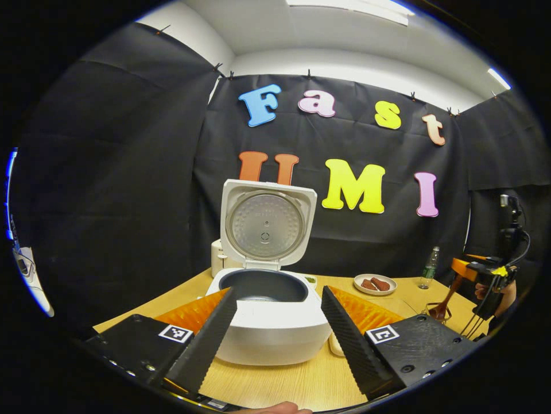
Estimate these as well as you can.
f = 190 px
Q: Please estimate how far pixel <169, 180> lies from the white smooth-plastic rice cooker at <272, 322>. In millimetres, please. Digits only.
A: 868
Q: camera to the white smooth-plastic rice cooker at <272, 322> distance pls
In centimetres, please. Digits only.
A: 20
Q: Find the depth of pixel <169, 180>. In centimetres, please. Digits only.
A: 80
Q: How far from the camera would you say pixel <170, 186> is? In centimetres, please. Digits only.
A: 82
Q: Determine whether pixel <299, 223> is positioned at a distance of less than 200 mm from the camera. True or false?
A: False
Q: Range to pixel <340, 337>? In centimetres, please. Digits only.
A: 8
